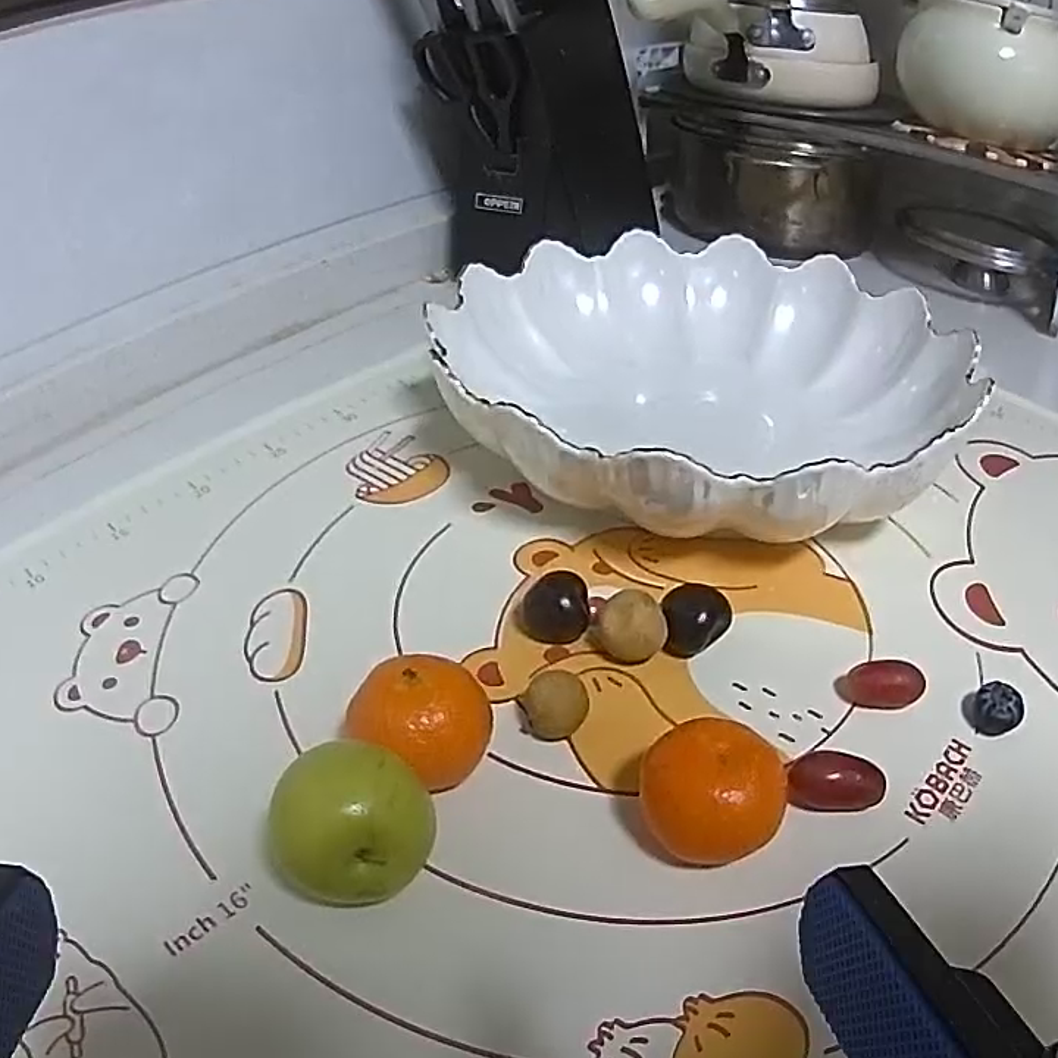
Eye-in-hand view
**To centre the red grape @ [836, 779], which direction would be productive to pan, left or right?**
right

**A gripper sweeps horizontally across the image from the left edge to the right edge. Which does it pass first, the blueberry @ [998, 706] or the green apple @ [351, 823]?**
the green apple

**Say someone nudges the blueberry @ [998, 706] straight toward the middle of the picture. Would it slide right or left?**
left

